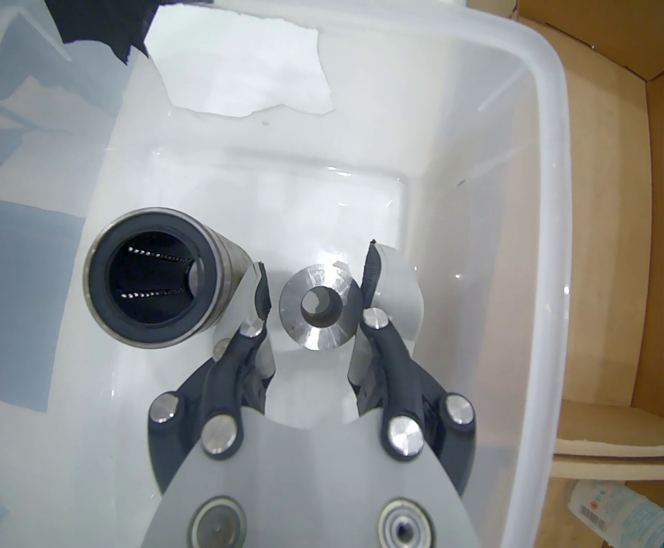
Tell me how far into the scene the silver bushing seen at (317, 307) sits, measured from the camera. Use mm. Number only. 110
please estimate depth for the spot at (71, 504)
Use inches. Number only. 6
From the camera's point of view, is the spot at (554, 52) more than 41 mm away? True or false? True.
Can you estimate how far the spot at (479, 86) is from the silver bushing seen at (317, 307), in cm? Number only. 11
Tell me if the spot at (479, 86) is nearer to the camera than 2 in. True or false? False.
